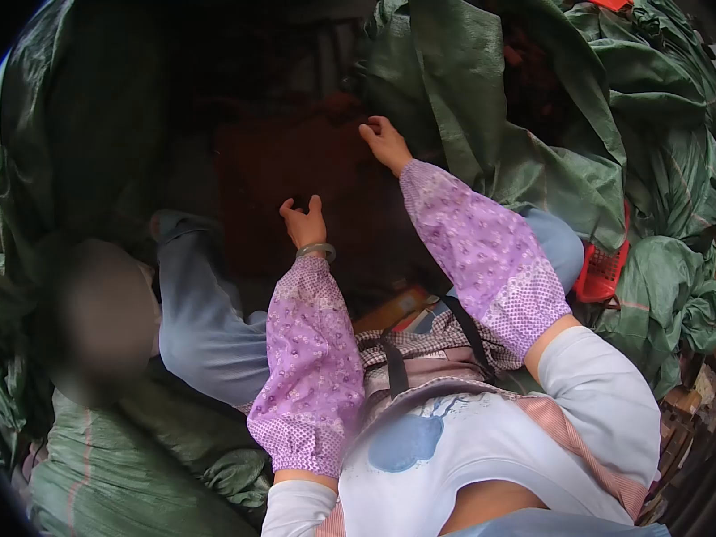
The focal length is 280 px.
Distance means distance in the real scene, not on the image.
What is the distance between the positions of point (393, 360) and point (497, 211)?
0.765ft

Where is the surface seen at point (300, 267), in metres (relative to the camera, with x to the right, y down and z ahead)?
(-0.074, -0.001, 0.351)

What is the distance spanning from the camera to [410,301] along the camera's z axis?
2.267ft

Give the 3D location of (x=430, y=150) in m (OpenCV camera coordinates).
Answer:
(0.156, -0.260, 0.552)

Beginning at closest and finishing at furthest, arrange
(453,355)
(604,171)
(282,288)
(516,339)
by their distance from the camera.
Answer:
(516,339) < (282,288) < (453,355) < (604,171)

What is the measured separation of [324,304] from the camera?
33.9 cm

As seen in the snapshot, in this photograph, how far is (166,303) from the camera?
33.6 cm

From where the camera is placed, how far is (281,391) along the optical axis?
280 millimetres

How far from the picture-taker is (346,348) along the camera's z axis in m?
0.33

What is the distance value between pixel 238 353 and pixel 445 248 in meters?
0.31

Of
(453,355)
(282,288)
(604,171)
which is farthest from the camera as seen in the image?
(604,171)

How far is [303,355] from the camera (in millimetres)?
293

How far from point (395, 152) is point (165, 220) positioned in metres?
0.57

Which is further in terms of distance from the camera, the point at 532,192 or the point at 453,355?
the point at 532,192

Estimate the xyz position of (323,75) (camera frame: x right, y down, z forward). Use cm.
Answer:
(-9.5, -50.0, 58.7)

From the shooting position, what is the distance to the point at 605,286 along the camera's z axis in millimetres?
779

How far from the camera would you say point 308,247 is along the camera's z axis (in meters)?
0.38

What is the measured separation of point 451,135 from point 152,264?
0.82 metres

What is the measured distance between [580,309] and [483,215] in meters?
0.85

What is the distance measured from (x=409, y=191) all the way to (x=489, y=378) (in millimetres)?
321

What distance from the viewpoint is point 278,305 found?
0.33m

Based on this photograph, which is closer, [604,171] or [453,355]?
[453,355]
